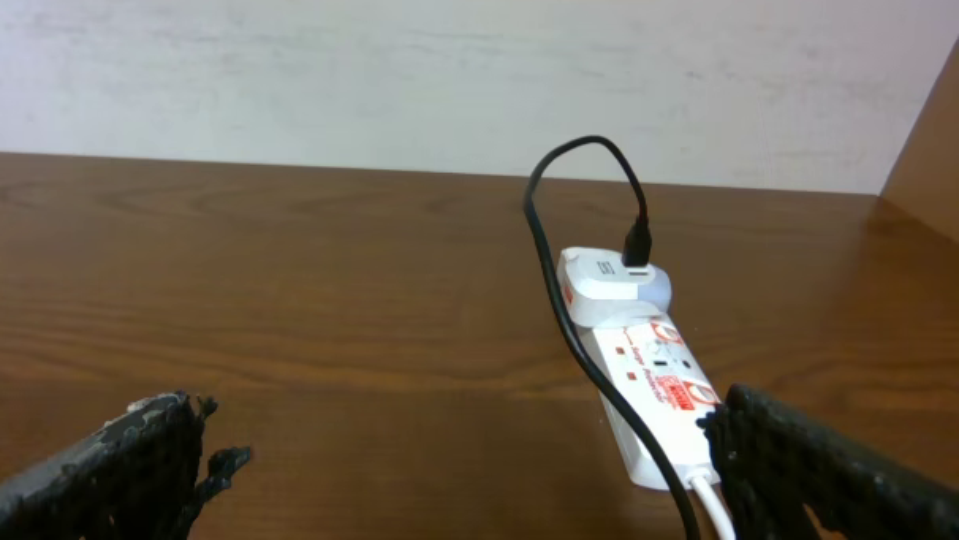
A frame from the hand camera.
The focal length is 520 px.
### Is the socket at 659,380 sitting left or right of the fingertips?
My answer: right.

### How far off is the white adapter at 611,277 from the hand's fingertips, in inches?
The fingertips are 10.4 in from the white adapter at 611,277.

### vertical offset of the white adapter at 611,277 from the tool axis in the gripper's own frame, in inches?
In the gripper frame, the vertical correction needed to align with the white adapter at 611,277 is 3.3 in down.

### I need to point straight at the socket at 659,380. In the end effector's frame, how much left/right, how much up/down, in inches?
Aligning the claw with the socket at 659,380 in the gripper frame takes 4.8 in right and 4.8 in down.

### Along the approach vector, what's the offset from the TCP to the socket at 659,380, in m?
Around 0.172 m forward.

